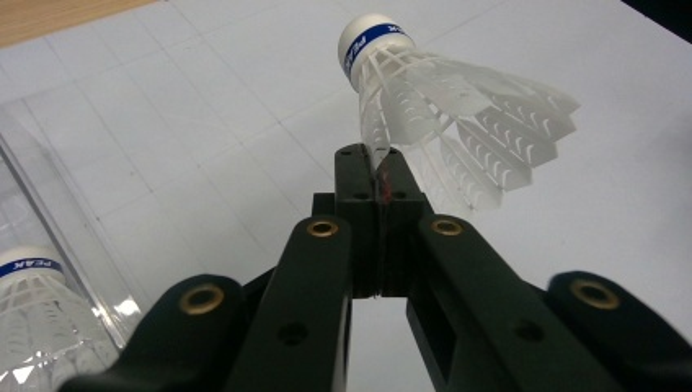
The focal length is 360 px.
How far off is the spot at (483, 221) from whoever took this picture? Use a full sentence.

From the viewpoint of this photo, the spot at (483, 221) is 9.0 in away.

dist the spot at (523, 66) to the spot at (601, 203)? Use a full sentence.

The straight-line distance between the spot at (523, 66) and the spot at (601, 203) is 5.3 in.

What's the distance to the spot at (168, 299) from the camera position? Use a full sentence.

The distance from the camera to the spot at (168, 299) is 2.4 in.

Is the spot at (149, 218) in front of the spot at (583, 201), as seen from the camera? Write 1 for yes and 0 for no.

1

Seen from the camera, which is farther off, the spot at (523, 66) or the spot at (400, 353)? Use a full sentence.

Measured from the camera, the farther of the spot at (523, 66) and the spot at (400, 353) is the spot at (523, 66).

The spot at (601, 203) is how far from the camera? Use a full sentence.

In camera coordinates, the spot at (601, 203) has a depth of 9.8 in.

